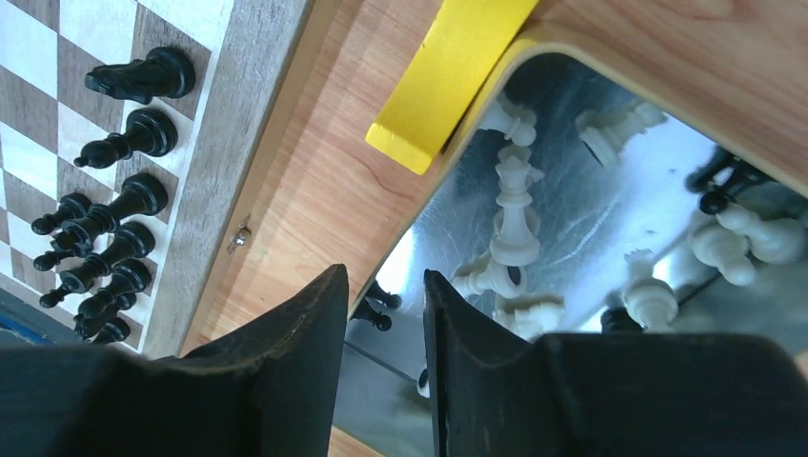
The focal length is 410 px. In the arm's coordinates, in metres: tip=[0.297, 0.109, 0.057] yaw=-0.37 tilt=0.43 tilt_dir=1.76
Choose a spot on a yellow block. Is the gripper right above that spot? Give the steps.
Yellow block: pixel (475, 26)
Where the gripper would land: (410, 220)
Error right in the image ≈ 0.024 m
Error up in the image ≈ 0.081 m
Image right, in the arm's axes = (cos(yaw), sin(yaw)) = (cos(-0.37), sin(-0.37)) = (0.932, -0.362)
Image up, in the arm's axes = (-sin(yaw), cos(yaw)) = (0.362, 0.932)
Move = error right × image right + error up × image up = 0.024 × (0.932, -0.362) + 0.081 × (0.362, 0.932) = (0.052, 0.067) m
Goal = tip + move = (0.297, 0.109) + (0.052, 0.067) = (0.349, 0.176) m
Length of the move = √(0.052² + 0.067²) = 0.085 m
Lined up (within 0.02 m)? 0.085 ≥ 0.02, so no
